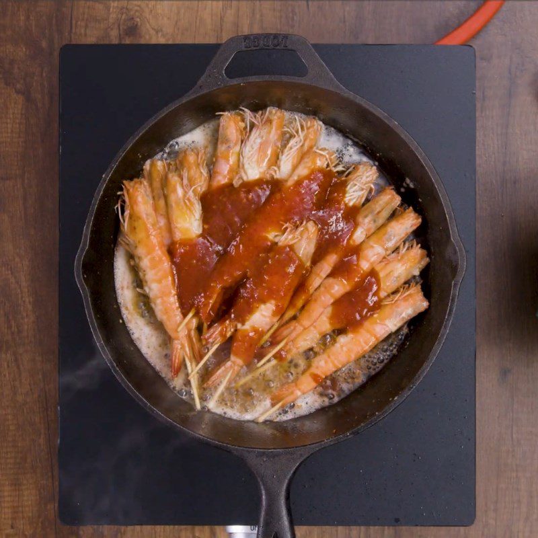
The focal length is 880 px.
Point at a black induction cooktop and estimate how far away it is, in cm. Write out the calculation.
Position in the image: (203, 475)
Edge pixels: (253, 54), (257, 518)
Span in the image = √((257 − 253)² + (518 − 54)²) = 464 px
True span ≈ 36.2 cm
Depth = focal length × true span ÷ span in the image = 880 × 36.2 ÷ 464 = 68.7 cm
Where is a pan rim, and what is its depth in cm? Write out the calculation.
Position in the image: (450, 235)
Edge pixels: (77, 281), (461, 249)
Span in the image = √((461 − 77)² + (281 − 249)²) = 385 px
True span ≈ 26.7 cm
Depth = focal length × true span ÷ span in the image = 880 × 26.7 ÷ 385 = 61.0 cm
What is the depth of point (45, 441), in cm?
71.0
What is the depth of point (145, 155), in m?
0.672
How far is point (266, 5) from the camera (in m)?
0.710
